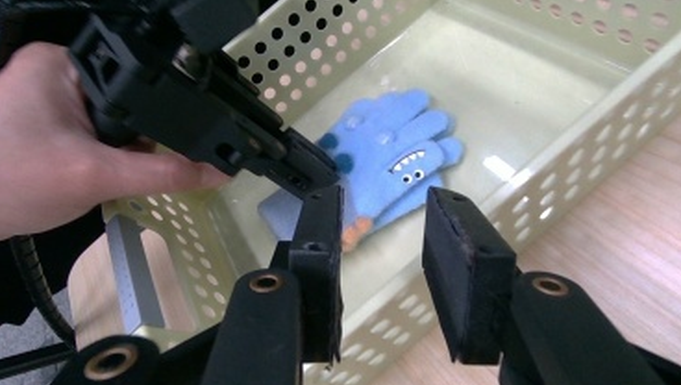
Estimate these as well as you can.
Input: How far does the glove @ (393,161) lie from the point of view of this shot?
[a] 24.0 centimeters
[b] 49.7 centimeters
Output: a
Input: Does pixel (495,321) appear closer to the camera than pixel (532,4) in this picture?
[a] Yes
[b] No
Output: a
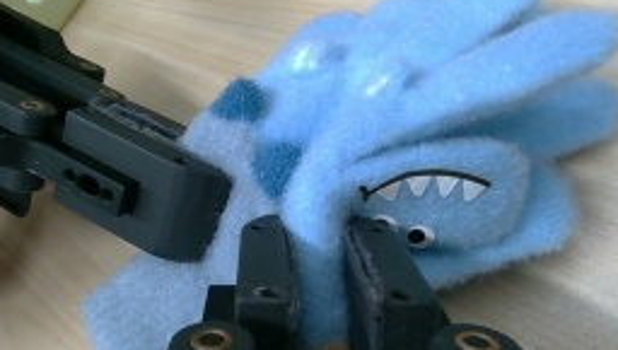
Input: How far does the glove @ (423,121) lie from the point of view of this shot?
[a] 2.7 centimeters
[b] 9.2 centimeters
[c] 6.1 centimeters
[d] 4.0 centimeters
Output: b
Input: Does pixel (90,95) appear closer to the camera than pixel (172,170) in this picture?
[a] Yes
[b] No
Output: b
